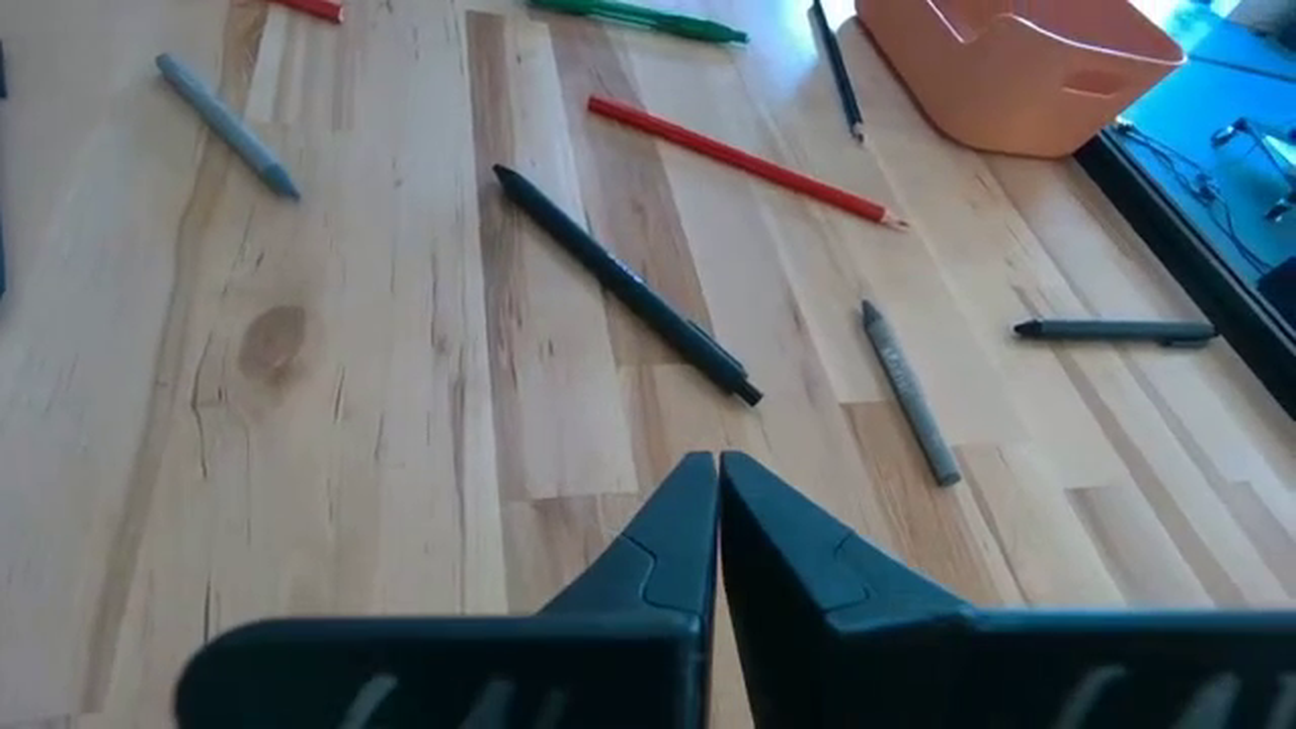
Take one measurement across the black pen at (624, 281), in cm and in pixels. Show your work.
Real size ≈ 14.3 cm
Edge pixels: (494, 167), (758, 400)
Size in pixels = √((758 - 494)² + (400 - 167)²) = 352 px
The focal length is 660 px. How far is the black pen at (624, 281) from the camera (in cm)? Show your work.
Distance = focal length · real size / size in pixels = 660 · 14.3 / 352 = 26.8 cm
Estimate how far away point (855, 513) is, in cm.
22.8
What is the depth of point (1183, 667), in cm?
3.5
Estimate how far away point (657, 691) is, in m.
0.036
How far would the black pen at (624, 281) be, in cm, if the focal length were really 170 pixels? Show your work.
Distance = focal length · real size / size in pixels = 170 · 14.3 / 352 = 6.9 cm
